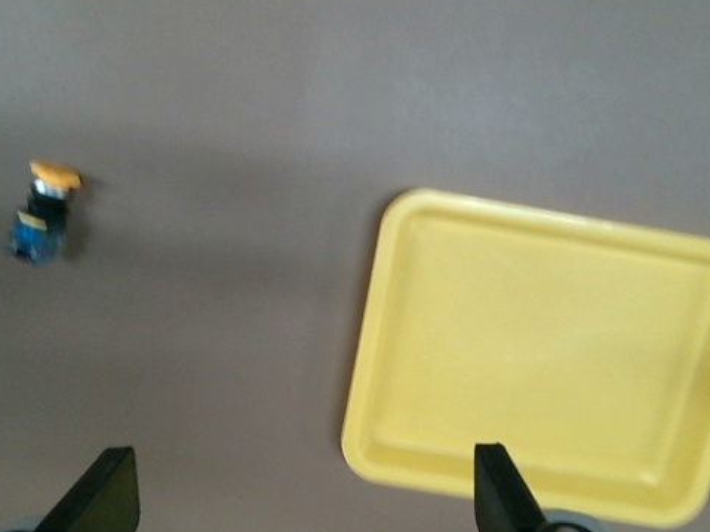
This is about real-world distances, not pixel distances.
Measured point to point, the point at (166, 437) and the point at (383, 28) are 41.6 cm apart.
When the point at (166, 437) and the point at (572, 64) are compared by distance to the camera, the closer is the point at (572, 64).
The distance between the lens and the point at (383, 28) is 46.1 cm.
